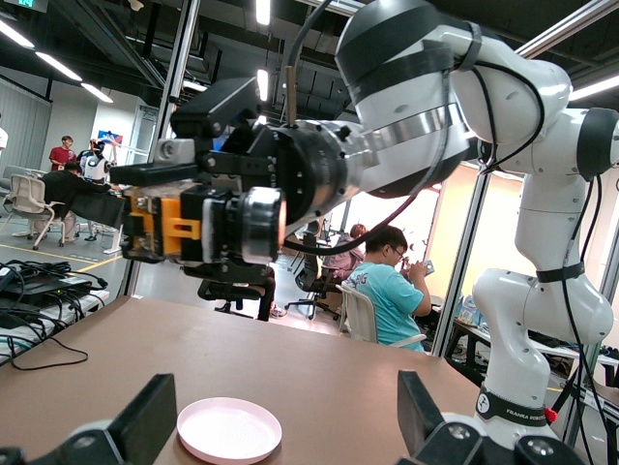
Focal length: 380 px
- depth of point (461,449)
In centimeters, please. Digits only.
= 9.7
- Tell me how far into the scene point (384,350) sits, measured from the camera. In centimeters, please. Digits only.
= 138.4
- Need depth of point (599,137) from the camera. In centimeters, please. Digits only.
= 47.7
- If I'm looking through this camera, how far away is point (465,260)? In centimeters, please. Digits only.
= 144.4
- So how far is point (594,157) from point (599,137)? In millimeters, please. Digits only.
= 26
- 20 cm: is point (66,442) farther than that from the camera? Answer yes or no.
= No.
